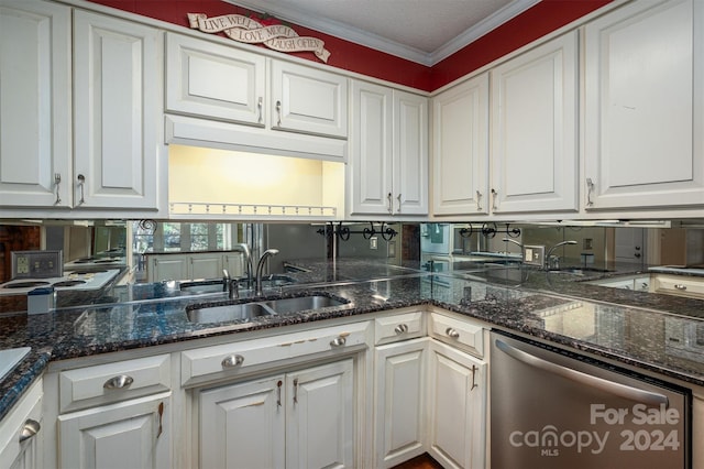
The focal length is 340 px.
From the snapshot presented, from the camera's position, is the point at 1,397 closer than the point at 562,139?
Yes

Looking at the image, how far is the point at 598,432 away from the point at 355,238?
1.63m

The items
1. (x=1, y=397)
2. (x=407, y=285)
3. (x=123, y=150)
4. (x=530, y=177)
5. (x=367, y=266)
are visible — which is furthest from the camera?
(x=367, y=266)

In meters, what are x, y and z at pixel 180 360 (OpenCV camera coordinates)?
(-0.61, 0.45, 1.20)

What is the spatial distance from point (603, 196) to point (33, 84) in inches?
94.6

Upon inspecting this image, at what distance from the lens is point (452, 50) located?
223cm

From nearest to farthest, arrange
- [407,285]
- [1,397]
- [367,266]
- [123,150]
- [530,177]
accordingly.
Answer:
[1,397] → [123,150] → [530,177] → [407,285] → [367,266]

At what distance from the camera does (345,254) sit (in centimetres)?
235

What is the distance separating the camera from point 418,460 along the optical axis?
69.9 inches

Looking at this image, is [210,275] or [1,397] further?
[210,275]

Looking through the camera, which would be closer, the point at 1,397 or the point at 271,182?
the point at 1,397

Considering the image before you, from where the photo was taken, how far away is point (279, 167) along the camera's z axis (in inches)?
82.9

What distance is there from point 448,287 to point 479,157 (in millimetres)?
801

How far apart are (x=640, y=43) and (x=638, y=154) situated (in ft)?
1.46

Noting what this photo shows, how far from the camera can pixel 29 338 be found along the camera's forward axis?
1.11 m

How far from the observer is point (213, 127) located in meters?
1.66

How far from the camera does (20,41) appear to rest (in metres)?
1.31

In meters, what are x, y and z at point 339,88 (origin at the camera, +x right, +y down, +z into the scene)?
(-0.08, -0.87, 2.00)

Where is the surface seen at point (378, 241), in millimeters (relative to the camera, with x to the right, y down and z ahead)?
(199, 53, 2486)

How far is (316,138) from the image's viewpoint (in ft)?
6.34

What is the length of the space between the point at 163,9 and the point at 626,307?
2478 mm

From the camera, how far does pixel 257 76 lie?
69.1 inches

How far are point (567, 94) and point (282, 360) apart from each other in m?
1.77
